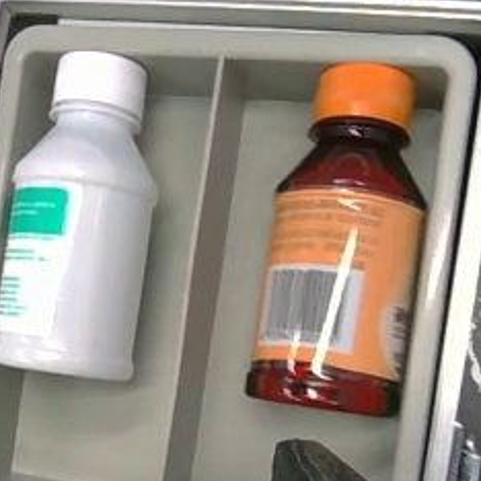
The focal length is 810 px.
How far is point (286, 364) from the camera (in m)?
0.225
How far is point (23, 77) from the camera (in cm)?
26.8
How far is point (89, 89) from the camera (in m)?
0.255
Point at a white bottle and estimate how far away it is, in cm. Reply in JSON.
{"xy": [83, 186], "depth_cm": 24.2}
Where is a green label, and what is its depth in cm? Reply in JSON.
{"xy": [38, 212], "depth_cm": 24.5}
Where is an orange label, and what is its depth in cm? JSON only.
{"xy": [344, 247], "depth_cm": 22.1}
